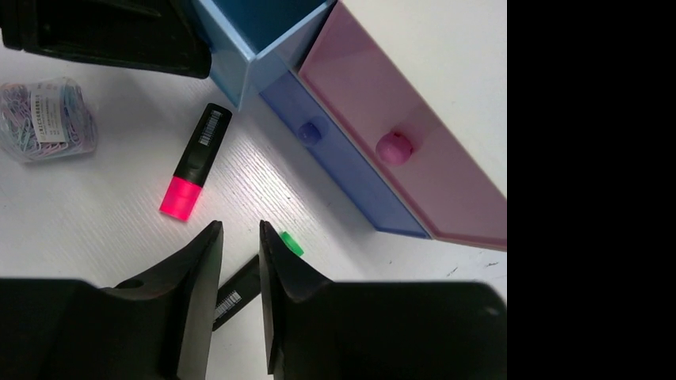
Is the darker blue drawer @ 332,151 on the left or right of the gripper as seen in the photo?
In the photo, the darker blue drawer @ 332,151 is found to the right of the gripper.
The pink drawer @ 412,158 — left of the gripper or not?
no
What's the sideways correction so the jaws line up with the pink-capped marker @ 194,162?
The side-to-side move that centers the gripper on the pink-capped marker @ 194,162 is 0.045 m to the left.
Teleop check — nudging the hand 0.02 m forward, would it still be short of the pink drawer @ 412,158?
yes
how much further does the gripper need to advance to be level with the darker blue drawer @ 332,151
Moving straight along its axis, the tool tip reaches the level of the darker blue drawer @ 332,151 after 0.105 m.
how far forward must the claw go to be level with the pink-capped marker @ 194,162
Moving straight along its axis, the tool tip reaches the level of the pink-capped marker @ 194,162 after 0.106 m.
